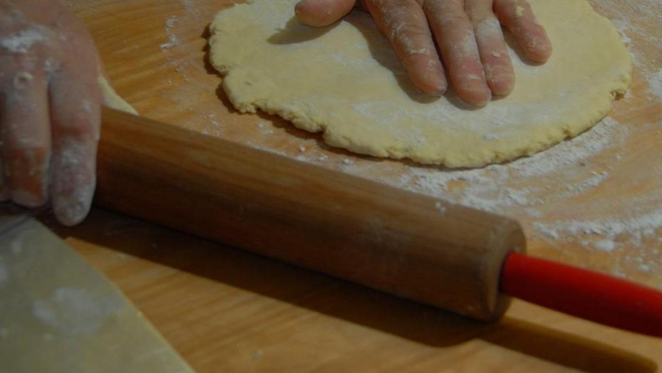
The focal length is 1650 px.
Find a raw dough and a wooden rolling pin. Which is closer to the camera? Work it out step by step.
Raw dough: pixel (385, 95), depth: about 102.7 cm
Wooden rolling pin: pixel (352, 228), depth: about 87.1 cm
Compare the depths: 87.1 < 102.7
Closer to the camera: wooden rolling pin
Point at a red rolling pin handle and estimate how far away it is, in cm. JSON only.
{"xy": [591, 295], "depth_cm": 82.5}
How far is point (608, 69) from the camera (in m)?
1.04
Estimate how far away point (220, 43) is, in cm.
106.8
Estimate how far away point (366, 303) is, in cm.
88.5
